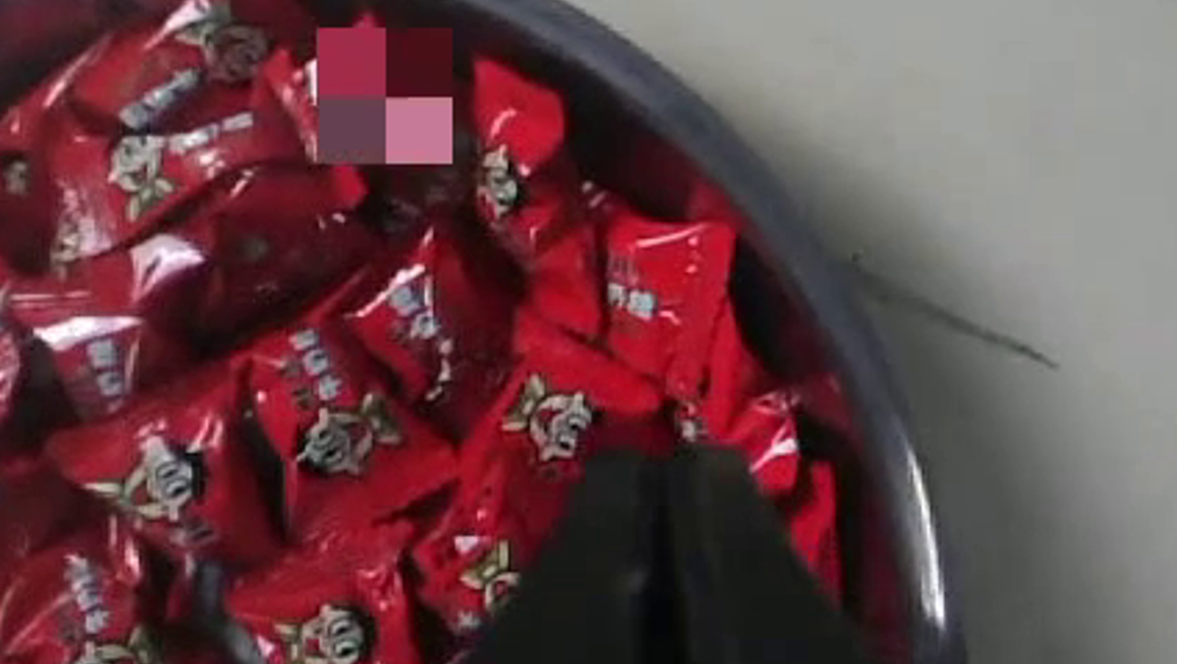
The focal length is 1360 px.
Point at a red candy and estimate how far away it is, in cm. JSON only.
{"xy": [170, 459], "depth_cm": 21.9}
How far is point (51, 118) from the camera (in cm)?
23.1
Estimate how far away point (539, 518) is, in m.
0.216
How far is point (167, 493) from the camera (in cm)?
21.6
